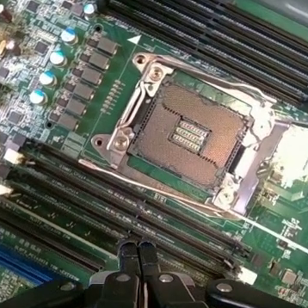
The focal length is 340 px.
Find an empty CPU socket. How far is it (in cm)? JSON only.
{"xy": [190, 130], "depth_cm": 20.3}
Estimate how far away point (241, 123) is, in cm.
20.0
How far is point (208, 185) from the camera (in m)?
0.200
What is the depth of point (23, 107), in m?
0.208
